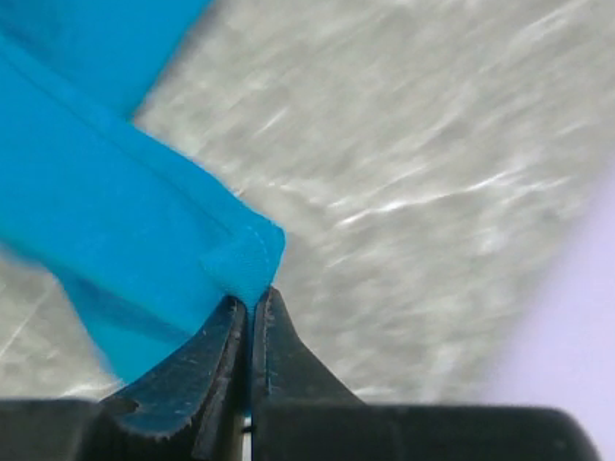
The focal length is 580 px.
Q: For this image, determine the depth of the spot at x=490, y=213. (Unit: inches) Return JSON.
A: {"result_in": 19.9}
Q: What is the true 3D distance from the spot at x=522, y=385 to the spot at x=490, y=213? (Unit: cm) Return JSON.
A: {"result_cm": 14.7}
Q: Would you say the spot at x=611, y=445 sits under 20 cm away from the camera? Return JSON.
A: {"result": false}
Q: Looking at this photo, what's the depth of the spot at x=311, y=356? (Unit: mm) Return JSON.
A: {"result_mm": 98}
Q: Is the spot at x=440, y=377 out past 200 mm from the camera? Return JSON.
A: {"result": true}
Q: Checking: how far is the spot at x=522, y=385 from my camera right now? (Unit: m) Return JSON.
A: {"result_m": 0.489}
